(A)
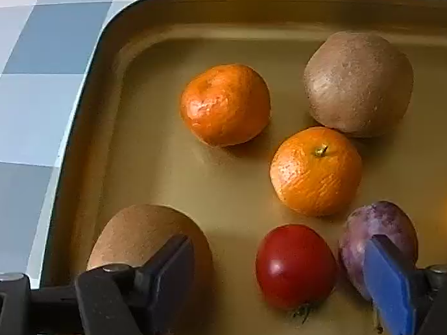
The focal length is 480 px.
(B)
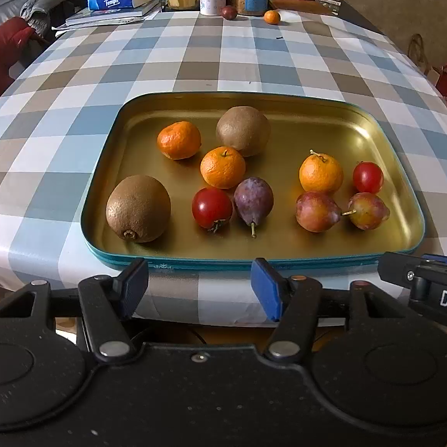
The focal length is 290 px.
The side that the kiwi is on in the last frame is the left.
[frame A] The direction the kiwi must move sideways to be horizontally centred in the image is left.
